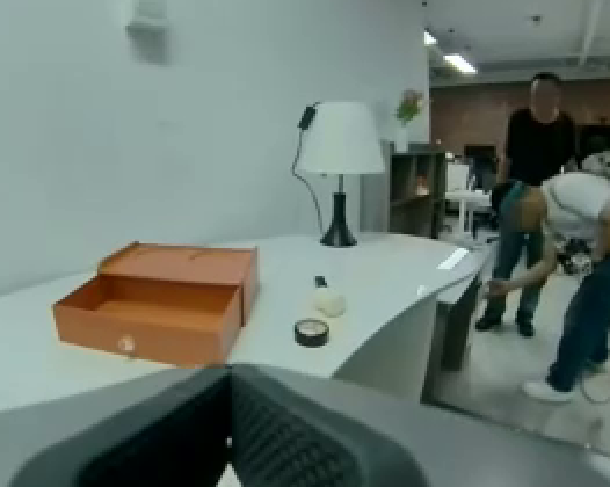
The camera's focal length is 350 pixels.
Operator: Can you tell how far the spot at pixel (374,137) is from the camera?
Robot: about 84 cm
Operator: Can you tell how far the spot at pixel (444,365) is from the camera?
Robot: about 207 cm
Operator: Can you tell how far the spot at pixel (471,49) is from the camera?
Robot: about 453 cm
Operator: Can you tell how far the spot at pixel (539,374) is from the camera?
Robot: about 194 cm
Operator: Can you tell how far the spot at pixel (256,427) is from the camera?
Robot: about 10 cm
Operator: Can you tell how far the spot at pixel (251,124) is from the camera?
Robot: about 97 cm
